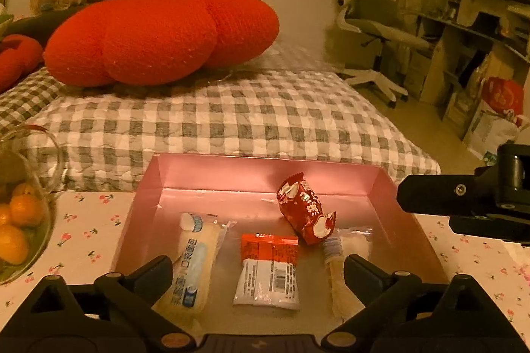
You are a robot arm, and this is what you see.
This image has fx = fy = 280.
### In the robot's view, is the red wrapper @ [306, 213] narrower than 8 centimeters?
yes

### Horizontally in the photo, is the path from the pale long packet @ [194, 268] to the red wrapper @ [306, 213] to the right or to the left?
right

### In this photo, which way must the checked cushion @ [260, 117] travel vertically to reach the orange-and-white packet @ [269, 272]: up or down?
down

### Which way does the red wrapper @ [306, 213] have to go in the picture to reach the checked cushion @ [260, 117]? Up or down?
up

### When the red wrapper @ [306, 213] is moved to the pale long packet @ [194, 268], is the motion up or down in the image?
down

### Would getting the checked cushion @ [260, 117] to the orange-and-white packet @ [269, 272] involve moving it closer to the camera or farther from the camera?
closer

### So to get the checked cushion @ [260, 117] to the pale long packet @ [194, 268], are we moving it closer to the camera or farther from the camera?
closer

